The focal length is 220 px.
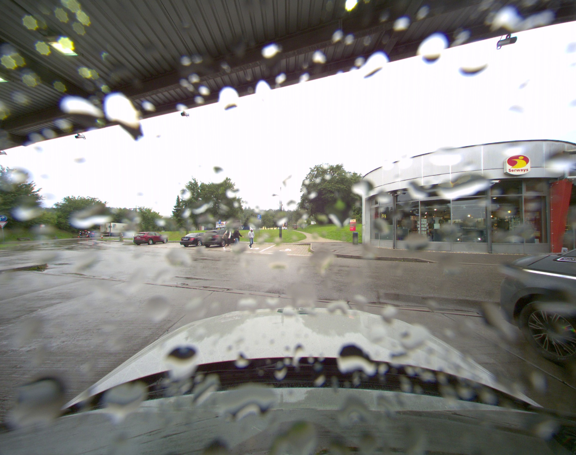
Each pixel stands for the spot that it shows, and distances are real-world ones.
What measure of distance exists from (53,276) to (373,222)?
1730 cm

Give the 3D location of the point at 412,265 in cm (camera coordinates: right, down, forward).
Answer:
(473, 152, 845)

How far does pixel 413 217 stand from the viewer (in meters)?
19.3

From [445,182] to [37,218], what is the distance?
6678 cm

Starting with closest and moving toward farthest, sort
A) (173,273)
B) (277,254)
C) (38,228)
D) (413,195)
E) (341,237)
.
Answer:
(173,273) → (277,254) → (413,195) → (341,237) → (38,228)

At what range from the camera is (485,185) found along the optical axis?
1106 centimetres

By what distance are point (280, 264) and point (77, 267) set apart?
865 cm

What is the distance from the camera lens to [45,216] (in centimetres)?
4761

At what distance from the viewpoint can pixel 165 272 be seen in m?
7.97

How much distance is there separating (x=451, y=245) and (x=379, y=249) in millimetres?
3590

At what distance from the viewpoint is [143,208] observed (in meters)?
69.7

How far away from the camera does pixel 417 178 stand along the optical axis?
1237cm

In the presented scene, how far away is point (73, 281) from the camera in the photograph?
649cm

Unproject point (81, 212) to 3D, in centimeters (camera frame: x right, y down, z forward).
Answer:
(-5383, -344, 5519)

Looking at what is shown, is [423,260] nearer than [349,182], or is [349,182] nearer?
[423,260]

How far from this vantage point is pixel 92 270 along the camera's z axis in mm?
8473

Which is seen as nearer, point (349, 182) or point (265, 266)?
point (265, 266)

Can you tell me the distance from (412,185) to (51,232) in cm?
7026

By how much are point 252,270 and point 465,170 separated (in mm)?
11667

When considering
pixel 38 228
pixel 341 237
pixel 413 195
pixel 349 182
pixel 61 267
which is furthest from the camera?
pixel 38 228

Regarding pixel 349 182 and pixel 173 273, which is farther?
pixel 349 182

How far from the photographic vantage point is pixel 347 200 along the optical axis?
144 ft

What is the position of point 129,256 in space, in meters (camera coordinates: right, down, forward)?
(-9.85, 1.83, 13.02)
